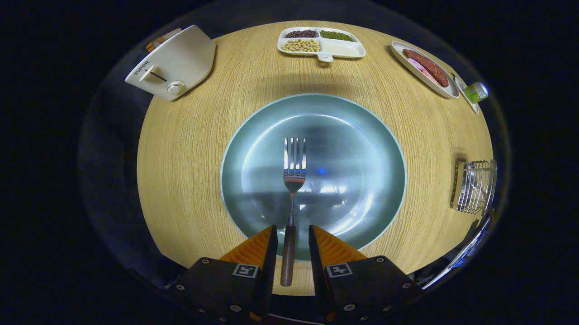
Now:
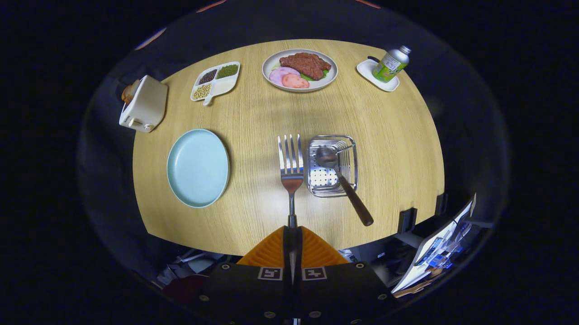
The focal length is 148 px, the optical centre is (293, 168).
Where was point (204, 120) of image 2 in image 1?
[317, 86]
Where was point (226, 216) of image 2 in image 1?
hidden
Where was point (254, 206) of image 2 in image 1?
[400, 243]
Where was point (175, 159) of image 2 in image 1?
[242, 155]
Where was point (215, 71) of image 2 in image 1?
[313, 31]
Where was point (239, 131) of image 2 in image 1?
[396, 123]
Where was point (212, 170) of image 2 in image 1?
[352, 189]
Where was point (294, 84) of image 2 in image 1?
[434, 83]
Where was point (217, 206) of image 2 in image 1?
hidden
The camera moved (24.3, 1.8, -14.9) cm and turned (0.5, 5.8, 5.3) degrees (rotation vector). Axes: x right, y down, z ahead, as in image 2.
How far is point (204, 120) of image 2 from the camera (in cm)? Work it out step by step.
Same point in image 1: (317, 86)
Lens distortion: too large to triangulate
Estimated depth: about 32.5 cm
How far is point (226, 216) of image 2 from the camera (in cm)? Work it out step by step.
Same point in image 1: hidden, so can't triangulate
Estimated depth: about 31.6 cm
